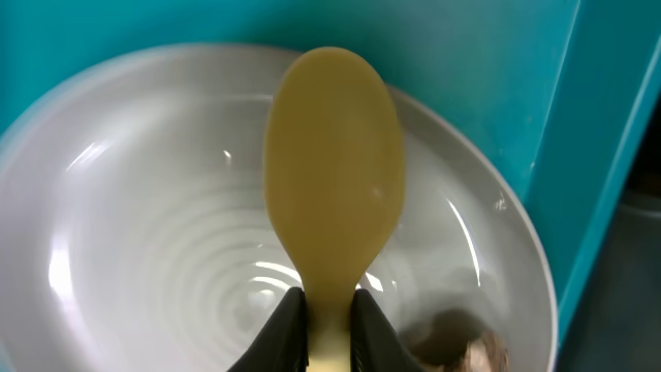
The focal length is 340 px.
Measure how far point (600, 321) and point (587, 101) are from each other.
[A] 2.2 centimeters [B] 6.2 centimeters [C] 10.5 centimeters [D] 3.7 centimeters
B
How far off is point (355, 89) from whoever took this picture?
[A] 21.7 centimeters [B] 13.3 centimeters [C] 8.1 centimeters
C
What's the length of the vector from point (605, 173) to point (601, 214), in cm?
1.2 centimeters
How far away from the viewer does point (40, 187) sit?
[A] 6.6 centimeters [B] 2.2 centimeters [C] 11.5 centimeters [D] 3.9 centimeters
C
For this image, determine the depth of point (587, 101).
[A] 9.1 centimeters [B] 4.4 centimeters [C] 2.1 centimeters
A
